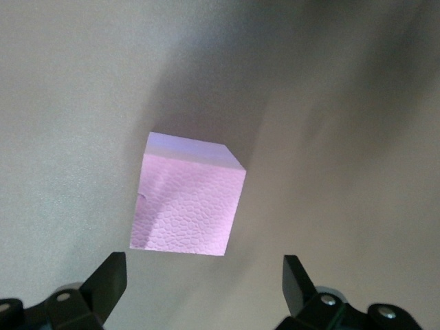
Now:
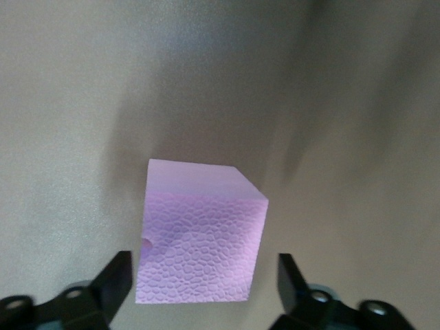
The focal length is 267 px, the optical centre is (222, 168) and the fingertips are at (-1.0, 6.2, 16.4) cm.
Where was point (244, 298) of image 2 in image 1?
[221, 253]
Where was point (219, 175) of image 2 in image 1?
[209, 150]
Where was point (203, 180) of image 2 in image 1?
[194, 152]
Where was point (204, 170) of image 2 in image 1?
[197, 144]
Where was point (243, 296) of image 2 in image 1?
[220, 252]
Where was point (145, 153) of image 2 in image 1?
[147, 128]
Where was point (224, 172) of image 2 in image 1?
[214, 147]
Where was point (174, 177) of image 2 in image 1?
[171, 146]
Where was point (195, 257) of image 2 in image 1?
[181, 214]
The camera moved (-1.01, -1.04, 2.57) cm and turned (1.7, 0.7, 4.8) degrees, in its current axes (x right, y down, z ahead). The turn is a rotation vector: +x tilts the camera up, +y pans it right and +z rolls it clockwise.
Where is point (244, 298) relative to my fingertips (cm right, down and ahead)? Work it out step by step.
Same point in image 1: (221, 253)
Lens distortion: small
With the camera's turn undone = (221, 253) rotated by (-1.7, -0.7, -4.8) degrees = (225, 262)
Parallax in y = 262 - 298 = -36 px
Pixels from centre = 262 - 168 = 94 px
Depth = (focal length × move down - pixels from centre × move ahead) / parallax = (267 × (-1.04) - 94 × 2.57) / (-36) = (-277.68 - 241.58) / (-36) = -519.26 / (-36) = 14.4 cm
Right of the camera = (x - centre x) × depth / focal length = (244 - 222) × 14.4 / 267 = 1.2 cm
Down from the camera = (y - centre y) × depth / focal length = (298 - 168) × 14.4 / 267 = 7.0 cm
From the fingertips = (right, down, depth) - fingertips = (1.2, 7.0, 14.4) - (-1.0, 6.2, 16.4) = (2.2, 0.8, -2.0) cm
Would the fingertips close on that exact spot? maybe
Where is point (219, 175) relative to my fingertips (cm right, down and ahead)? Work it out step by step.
Same point in image 1: (209, 150)
Lens distortion: small
With the camera's turn undone = (209, 150) rotated by (-1.7, -0.7, -4.8) degrees = (205, 159)
Parallax in y = 159 - 175 = -16 px
Pixels from centre = 159 - 168 = -9 px
Depth = (focal length × move down - pixels from centre × move ahead) / parallax = (267 × (-1.04) - (-9) × 2.57) / (-16) = (-277.68 - (-23.13)) / (-16) = -254.55 / (-16) = 15.9 cm
Right of the camera = (x - centre x) × depth / focal length = (219 - 222) × 15.9 / 267 = -0.2 cm
Down from the camera = (y - centre y) × depth / focal length = (175 - 168) × 15.9 / 267 = 0.4 cm
From the fingertips = (right, down, depth) - fingertips = (-0.2, 0.4, 15.9) - (-1.0, 6.2, 16.4) = (0.8, -5.8, -0.5) cm
Would the fingertips close on that exact spot? no
